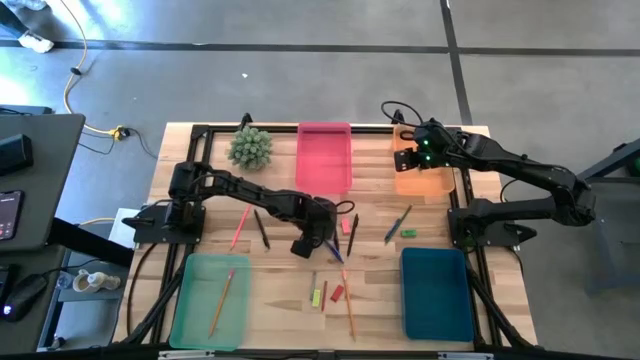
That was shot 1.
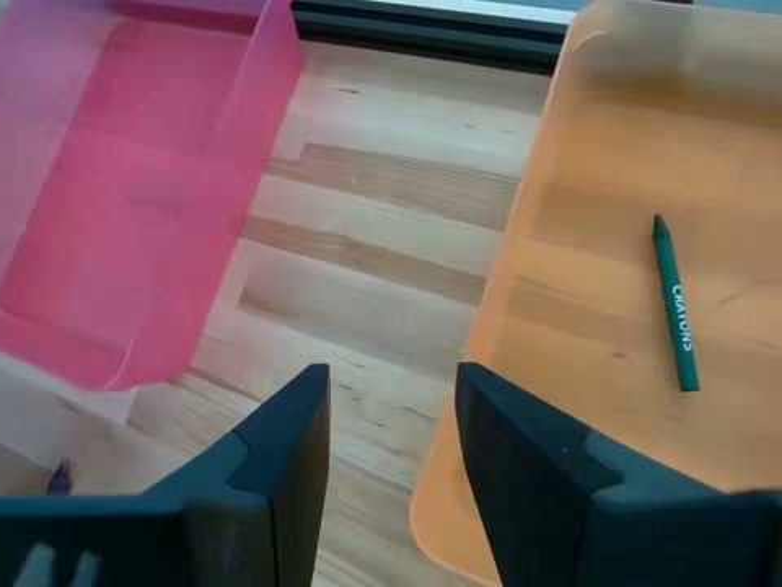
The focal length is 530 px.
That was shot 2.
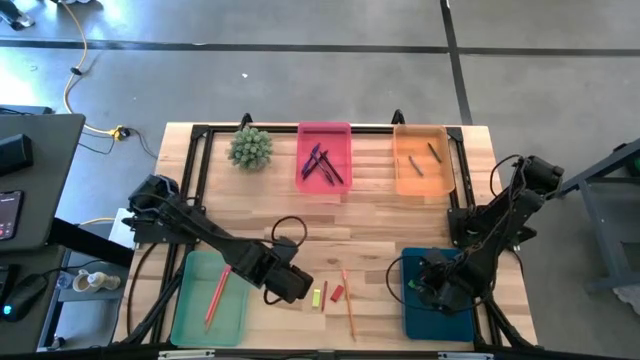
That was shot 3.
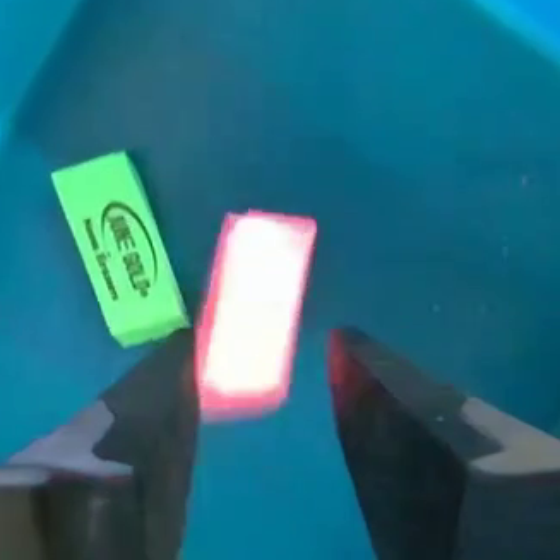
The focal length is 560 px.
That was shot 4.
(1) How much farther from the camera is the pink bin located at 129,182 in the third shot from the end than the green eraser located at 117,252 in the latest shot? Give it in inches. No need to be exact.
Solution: 9
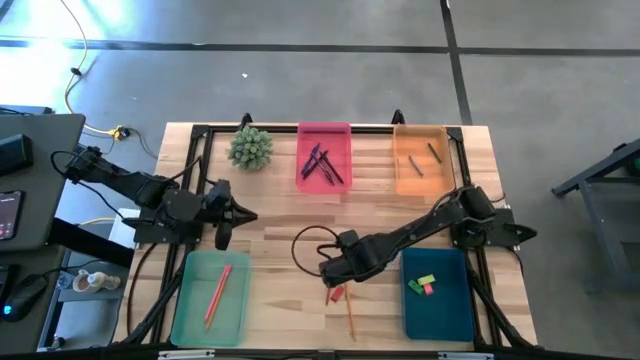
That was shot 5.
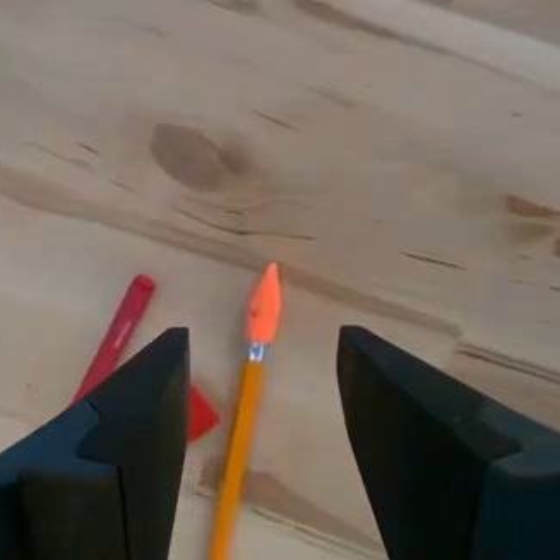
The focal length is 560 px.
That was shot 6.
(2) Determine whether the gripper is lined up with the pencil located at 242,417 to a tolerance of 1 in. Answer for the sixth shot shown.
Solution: nope
